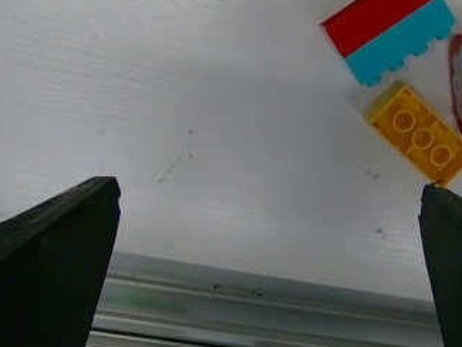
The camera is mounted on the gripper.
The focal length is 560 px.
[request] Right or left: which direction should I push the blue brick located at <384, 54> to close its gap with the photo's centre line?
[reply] Left.
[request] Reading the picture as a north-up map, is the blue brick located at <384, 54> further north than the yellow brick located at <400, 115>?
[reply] Yes.
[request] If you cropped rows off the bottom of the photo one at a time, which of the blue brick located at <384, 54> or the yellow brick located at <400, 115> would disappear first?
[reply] The yellow brick.
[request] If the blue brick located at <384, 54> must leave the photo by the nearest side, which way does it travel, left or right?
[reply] Right.
